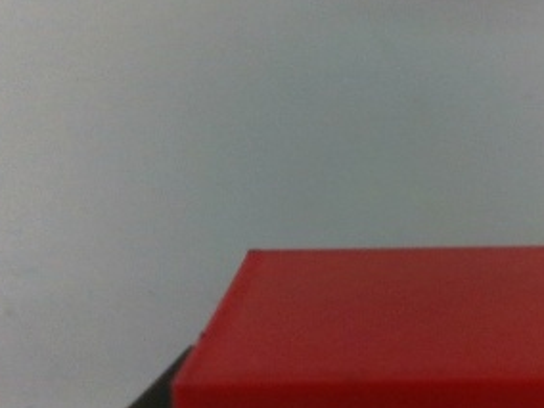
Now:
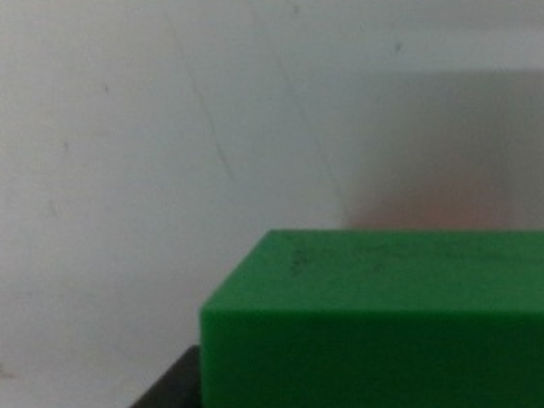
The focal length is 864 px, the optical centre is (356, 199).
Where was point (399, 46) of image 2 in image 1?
out of view
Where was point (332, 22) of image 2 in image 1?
out of view
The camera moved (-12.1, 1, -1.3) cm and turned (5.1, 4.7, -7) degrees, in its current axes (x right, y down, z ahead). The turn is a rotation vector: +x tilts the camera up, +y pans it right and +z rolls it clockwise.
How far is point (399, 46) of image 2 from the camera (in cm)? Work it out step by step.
Match in image 1: out of view, so can't triangulate
Depth: about 23.4 cm
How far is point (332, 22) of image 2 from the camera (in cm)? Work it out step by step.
Match in image 1: out of view, so can't triangulate
Depth: about 23.4 cm
